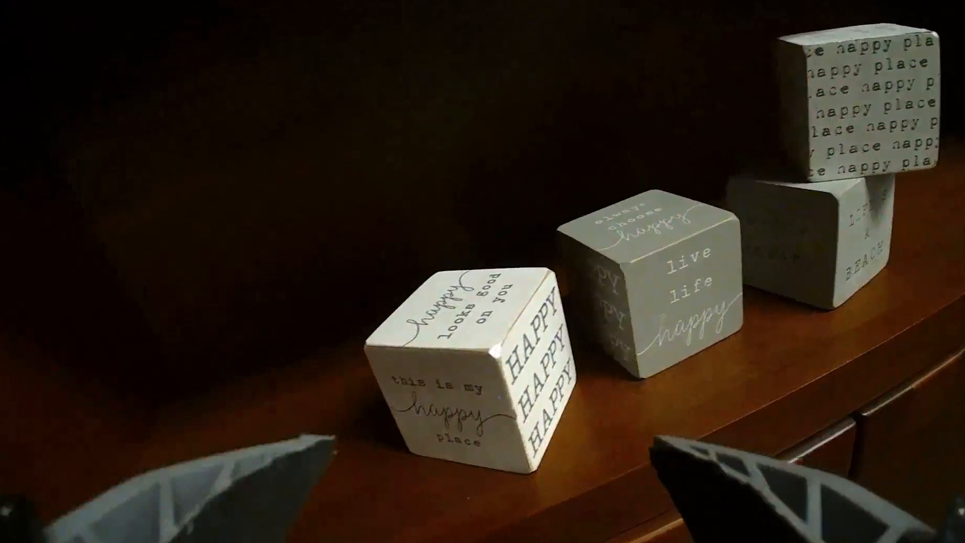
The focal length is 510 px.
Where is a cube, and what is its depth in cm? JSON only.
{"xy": [473, 358], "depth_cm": 22.3}
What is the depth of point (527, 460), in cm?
24.4
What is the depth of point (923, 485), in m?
0.325
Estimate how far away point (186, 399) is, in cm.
42.1
